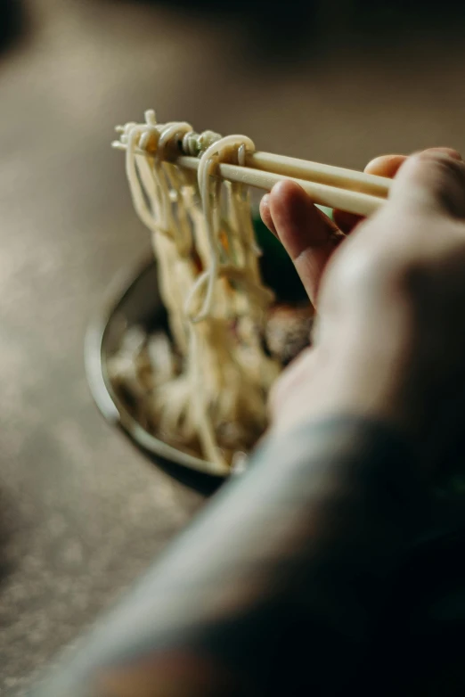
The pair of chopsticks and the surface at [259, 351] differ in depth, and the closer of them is the pair of chopsticks.
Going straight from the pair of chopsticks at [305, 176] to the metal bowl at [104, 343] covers 20 cm.
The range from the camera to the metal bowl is 56 cm.
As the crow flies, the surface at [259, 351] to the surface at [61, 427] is 16 cm.
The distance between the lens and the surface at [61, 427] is 64 cm.
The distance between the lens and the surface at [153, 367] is 65 cm.
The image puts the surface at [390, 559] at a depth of 29 cm.
